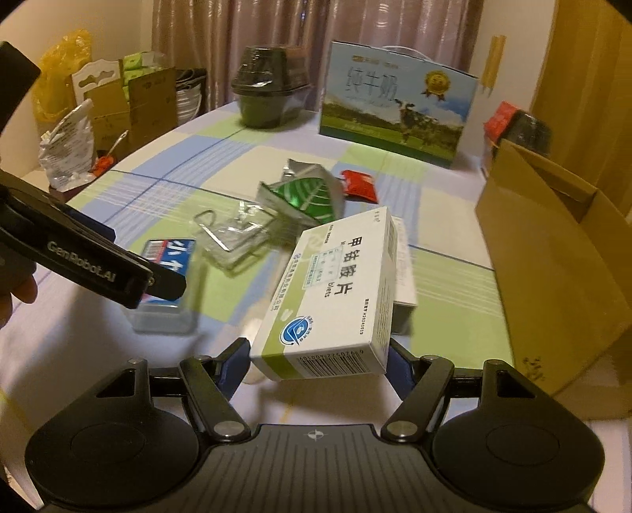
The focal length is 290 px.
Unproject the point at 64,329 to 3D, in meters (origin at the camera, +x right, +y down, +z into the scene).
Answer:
(-0.220, 0.049, 0.187)

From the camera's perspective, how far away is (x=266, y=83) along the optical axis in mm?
458

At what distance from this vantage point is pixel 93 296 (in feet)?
0.714

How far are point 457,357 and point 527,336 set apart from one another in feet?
0.233

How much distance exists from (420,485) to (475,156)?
2.552 feet

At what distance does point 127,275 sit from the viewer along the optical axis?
12.2 centimetres

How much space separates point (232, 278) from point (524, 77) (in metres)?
0.858

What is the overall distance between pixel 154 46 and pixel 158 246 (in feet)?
6.275

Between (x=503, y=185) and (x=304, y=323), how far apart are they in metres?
0.339

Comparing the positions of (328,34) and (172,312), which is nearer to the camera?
(172,312)

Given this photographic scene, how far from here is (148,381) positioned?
7.1cm

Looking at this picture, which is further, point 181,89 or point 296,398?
point 181,89

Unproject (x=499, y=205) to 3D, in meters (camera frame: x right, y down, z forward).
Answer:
(0.239, -0.089, 0.321)

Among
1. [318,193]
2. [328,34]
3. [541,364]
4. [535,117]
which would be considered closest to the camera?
[541,364]

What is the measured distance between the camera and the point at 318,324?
0.420 feet

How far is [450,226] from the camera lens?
0.369 meters

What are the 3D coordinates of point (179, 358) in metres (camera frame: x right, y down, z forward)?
(-0.099, 0.062, 0.195)

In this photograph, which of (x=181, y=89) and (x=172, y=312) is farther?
(x=181, y=89)

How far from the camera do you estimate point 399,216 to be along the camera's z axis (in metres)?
0.367

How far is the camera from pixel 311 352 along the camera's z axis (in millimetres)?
119

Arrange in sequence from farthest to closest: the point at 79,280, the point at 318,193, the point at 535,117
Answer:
the point at 535,117 → the point at 318,193 → the point at 79,280

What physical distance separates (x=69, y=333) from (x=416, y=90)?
59.8 cm

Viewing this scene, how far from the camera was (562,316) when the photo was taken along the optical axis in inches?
6.53
